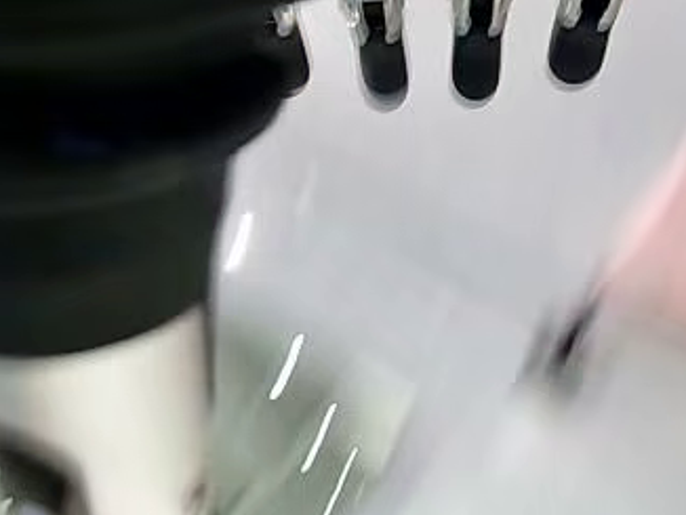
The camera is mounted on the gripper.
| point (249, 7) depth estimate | 6.9 cm |
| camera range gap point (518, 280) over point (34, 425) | 55.5 cm |
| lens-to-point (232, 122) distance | 7.7 cm |
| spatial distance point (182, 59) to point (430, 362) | 60.2 cm |
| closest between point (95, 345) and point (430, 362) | point (95, 345) |
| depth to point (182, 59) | 7.0 cm |
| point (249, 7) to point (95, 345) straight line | 6.6 cm |
